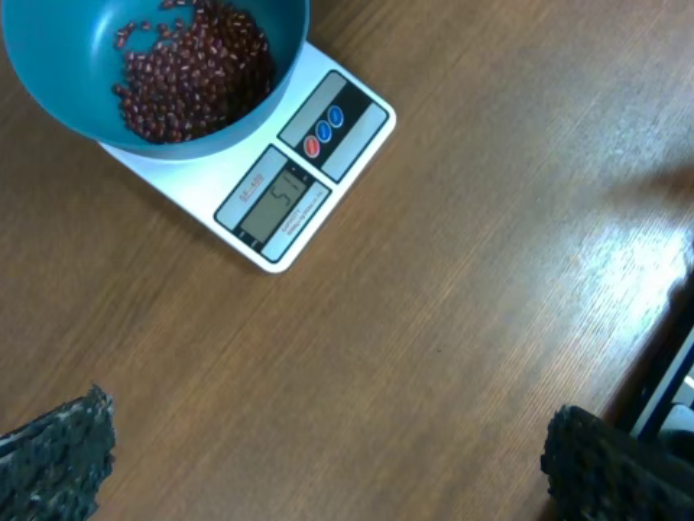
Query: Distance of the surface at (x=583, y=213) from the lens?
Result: around 0.364 meters
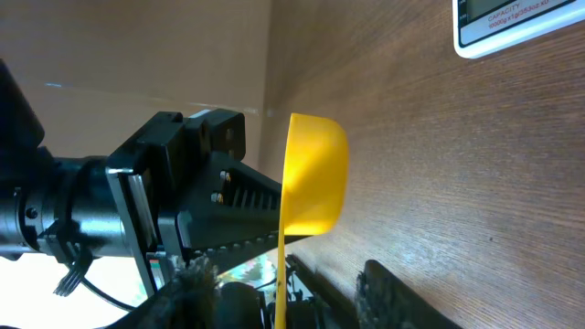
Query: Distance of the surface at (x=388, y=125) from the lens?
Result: around 0.310 meters
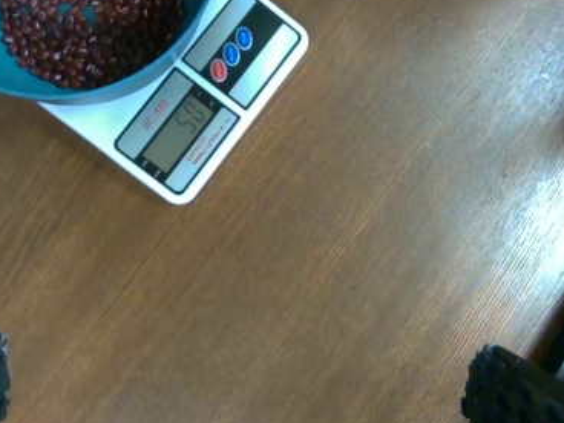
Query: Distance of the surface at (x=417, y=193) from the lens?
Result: around 0.358 meters
